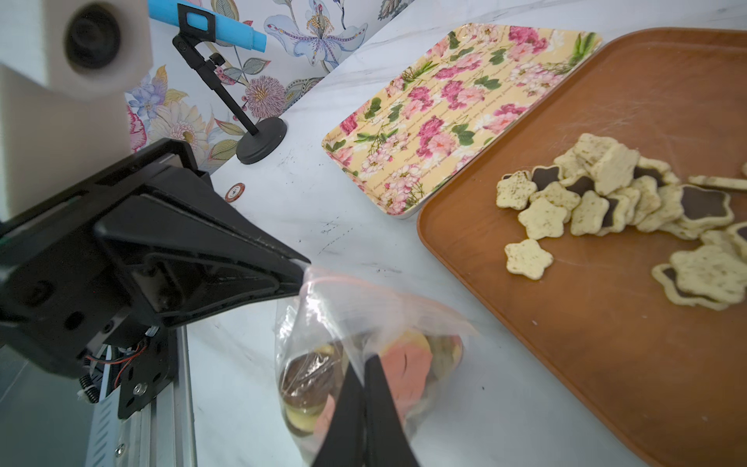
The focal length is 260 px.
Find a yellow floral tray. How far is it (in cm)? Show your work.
Position in the image: (413, 135)
Edges: (357, 185), (533, 28)
Size in the image = √((533 − 357)² + (185 − 28)²) = 236 px
True size ≈ 29.7 cm
Depth = focal length × true size ÷ size in the image = 260 × 29.7 ÷ 236 = 32.7 cm
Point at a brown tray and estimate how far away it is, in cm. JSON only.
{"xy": [649, 359], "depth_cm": 14.7}
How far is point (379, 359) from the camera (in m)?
0.09
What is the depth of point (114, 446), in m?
0.27
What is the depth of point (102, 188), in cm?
10.6
